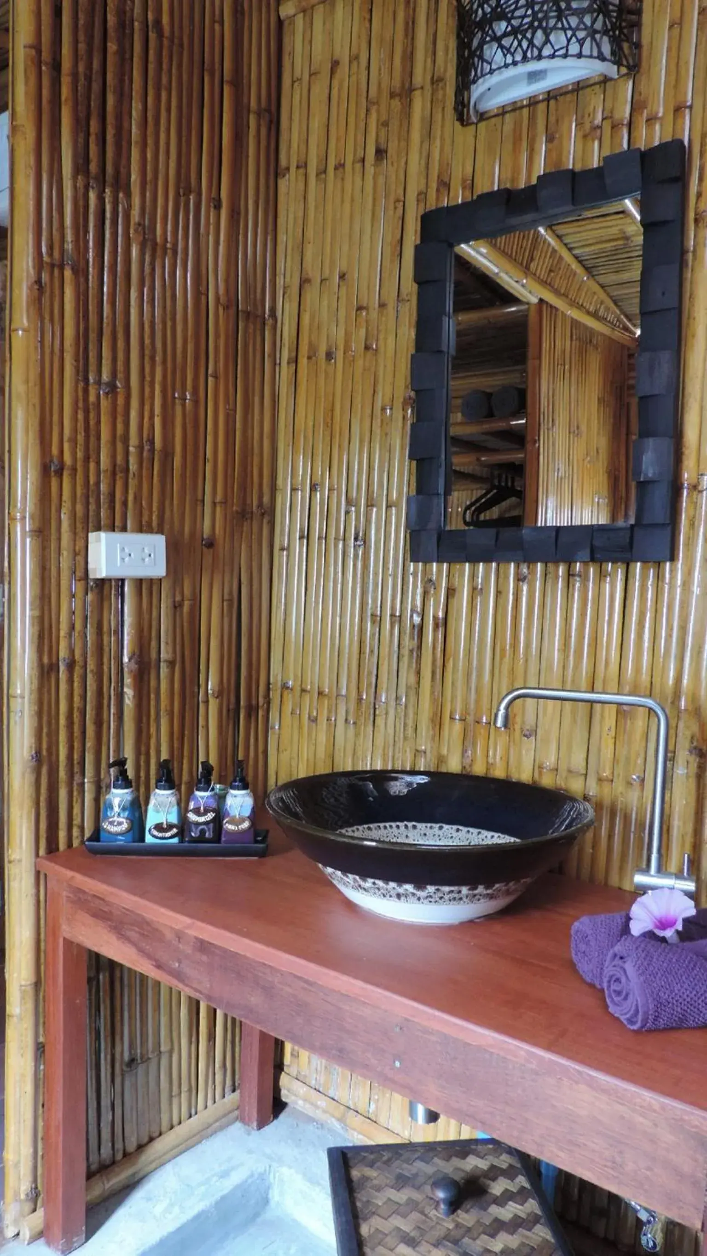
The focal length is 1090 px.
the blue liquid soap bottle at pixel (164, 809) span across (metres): 0.050
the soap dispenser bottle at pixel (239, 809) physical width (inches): 1.7
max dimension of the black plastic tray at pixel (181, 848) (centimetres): 26.2
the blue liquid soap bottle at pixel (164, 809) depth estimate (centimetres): 160.0
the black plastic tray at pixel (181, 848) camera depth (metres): 1.587
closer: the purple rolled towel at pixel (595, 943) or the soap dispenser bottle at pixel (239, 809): purple rolled towel
